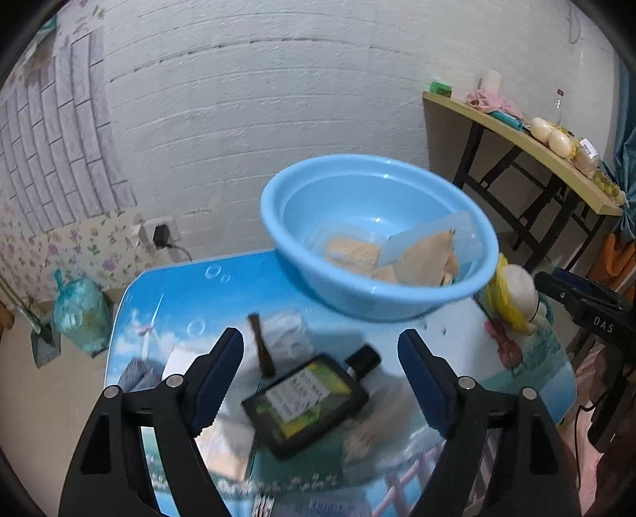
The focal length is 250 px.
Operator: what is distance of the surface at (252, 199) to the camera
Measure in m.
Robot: Somewhere near 0.700 m.
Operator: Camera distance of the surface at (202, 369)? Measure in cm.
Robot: That's 7.5 cm.
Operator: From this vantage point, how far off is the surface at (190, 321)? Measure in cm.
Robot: The camera is 23.6 cm from the surface at (190, 321).
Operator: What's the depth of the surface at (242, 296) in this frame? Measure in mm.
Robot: Depth: 264 mm.
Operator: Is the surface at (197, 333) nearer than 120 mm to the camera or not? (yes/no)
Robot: No
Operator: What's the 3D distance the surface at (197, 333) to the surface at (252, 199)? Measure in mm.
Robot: Estimated: 552 mm.
